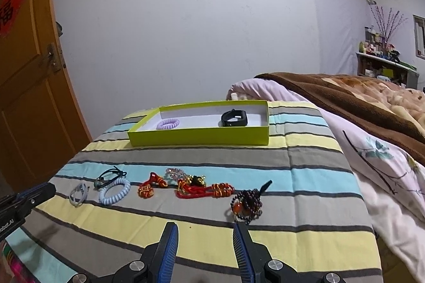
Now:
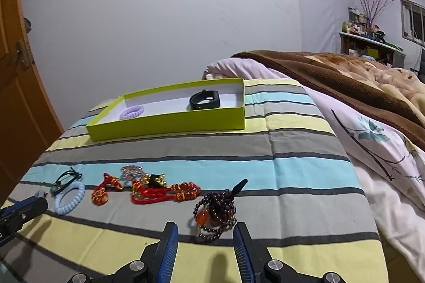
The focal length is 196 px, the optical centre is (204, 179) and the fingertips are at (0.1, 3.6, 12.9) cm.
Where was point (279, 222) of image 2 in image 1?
[294, 215]
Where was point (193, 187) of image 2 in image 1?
[228, 187]
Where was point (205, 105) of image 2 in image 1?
[234, 123]
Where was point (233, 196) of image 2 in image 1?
[260, 194]
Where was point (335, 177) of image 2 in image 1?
[339, 185]
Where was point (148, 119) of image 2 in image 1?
[185, 131]
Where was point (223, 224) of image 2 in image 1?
[252, 213]
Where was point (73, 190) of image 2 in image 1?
[118, 185]
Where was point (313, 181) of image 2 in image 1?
[321, 187]
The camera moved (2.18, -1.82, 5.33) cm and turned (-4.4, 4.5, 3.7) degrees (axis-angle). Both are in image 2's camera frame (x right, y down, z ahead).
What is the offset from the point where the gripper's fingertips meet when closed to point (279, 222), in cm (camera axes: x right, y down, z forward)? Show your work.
Match in image 1: (294, 215)
Lens distortion: significant, but it mostly cancels in the depth
With the camera's turn undone = (294, 215) rotated by (4.4, -4.5, -3.7) degrees = (277, 194)
Disparity in y = 194 − 222 = -28 px
Pixels from centre = 194 − 179 = 15 px
Depth = (focal length × move down − pixels from centre × move ahead) / disparity = (196 × (-1.82) − 15 × 5.33) / (-28) = (-356.72 − 79.95) / (-28) = -436.67 / (-28) = 15.6 cm
Right of the camera ≈ 6.4 cm
Down from the camera ≈ 3.7 cm
From the fingertips = (right, down, depth) − fingertips = (6.4, 3.7, 15.6) − (0.1, 3.6, 12.9) = (6.3, 0.1, 2.7) cm
Between the fingers? no
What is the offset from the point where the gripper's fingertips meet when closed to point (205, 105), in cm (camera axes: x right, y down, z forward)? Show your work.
Match in image 1: (234, 123)
Lens distortion: too large to triangulate
Depth ≈ 31.2 cm
Right of the camera ≈ 0.1 cm
Down from the camera ≈ -12.3 cm
From the fingertips = (right, down, depth) − fingertips = (0.1, -12.3, 31.2) − (0.1, 3.6, 12.9) = (0.0, -15.9, 18.3) cm
Between the fingers? no
